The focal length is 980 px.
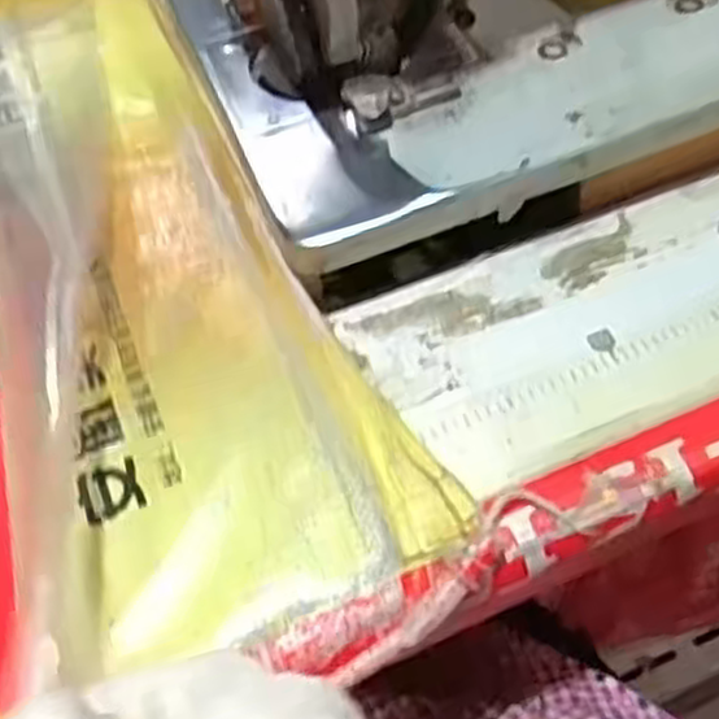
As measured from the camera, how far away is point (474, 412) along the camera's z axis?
0.405 meters

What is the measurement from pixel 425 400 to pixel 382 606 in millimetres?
97

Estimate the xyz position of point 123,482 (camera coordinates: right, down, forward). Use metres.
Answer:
(-0.089, 0.047, 0.375)

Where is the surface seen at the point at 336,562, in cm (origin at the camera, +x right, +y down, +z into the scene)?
(-0.8, 7.3, 35.2)

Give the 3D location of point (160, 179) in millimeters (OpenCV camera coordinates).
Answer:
(-94, -85, 465)

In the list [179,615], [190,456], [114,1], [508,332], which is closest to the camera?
[179,615]

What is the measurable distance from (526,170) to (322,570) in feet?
0.625

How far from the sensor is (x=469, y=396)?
0.411m

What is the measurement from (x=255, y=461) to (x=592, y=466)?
0.431ft

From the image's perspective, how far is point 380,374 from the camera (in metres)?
0.422

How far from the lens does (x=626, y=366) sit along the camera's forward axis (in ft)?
1.350

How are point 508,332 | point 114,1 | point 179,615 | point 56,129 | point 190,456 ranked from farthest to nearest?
point 114,1, point 56,129, point 508,332, point 190,456, point 179,615

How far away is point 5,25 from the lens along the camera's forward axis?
56.1 cm

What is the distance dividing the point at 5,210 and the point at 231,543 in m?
0.205

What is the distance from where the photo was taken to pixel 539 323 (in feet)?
1.411

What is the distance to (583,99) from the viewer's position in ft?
1.439

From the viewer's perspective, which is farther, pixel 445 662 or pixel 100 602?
pixel 445 662

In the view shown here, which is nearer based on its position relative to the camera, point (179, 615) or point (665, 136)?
point (179, 615)

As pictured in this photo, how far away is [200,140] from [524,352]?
0.188 m

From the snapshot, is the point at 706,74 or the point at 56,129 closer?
the point at 706,74

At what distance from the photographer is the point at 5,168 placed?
47.6 cm

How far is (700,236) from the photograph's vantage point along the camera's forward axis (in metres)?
0.451

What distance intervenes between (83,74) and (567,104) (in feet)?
0.843
